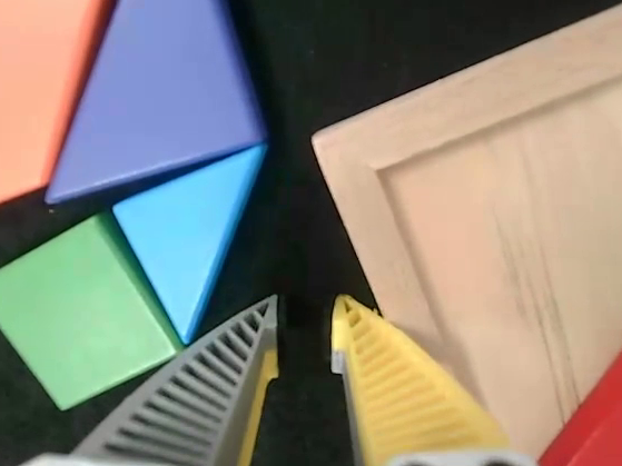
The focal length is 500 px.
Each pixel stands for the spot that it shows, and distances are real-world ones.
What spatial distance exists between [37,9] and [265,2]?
0.04 meters

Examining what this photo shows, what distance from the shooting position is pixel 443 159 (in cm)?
10.5

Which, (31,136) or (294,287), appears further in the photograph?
(294,287)

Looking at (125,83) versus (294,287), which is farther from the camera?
(294,287)

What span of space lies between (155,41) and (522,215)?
0.08 m

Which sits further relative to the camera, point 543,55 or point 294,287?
point 294,287

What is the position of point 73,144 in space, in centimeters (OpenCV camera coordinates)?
(-4.9, -1.8, 10.5)

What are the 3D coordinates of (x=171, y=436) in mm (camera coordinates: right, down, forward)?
(-23, 33, 83)

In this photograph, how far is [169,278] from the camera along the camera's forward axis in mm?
115

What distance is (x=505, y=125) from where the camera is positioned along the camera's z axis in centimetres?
10.2

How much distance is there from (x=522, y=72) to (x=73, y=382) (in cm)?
12.2

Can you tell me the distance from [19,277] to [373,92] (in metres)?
0.09

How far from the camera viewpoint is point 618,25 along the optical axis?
9.2 centimetres

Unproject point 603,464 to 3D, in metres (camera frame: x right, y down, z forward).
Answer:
(0.065, 0.051, 0.112)

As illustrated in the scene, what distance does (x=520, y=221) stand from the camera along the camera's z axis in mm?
108

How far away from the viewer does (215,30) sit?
0.317ft

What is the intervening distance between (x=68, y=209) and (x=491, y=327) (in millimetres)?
100

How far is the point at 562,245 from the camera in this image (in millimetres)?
109

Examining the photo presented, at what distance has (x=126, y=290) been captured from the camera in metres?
0.12

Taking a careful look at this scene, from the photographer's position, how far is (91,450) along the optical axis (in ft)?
0.26

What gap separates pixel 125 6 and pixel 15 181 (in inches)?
1.72
